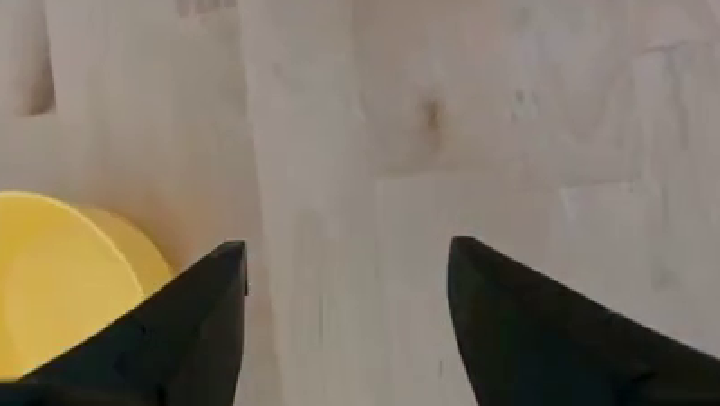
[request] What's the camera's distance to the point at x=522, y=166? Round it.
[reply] About 9 inches.
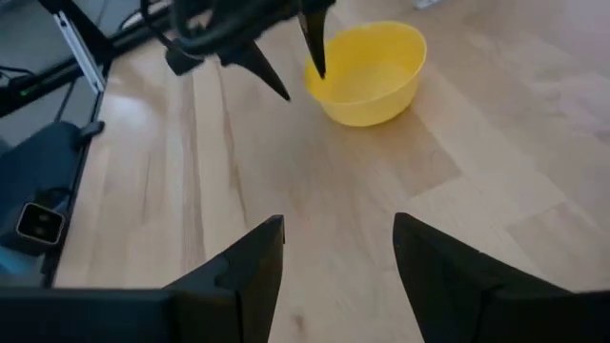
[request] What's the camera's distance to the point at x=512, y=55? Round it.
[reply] About 12 inches.
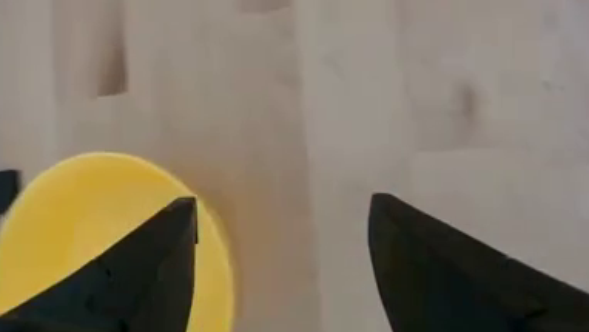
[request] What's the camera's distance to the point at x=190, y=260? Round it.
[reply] About 4 inches.
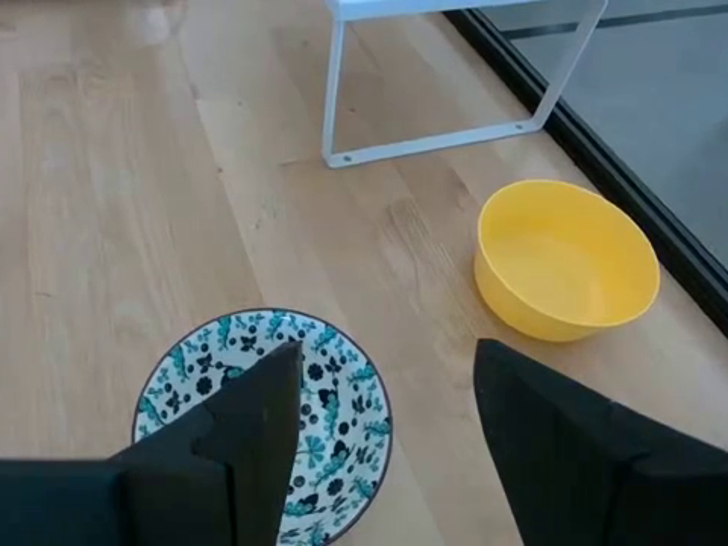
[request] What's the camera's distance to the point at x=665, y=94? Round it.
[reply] About 83 inches.
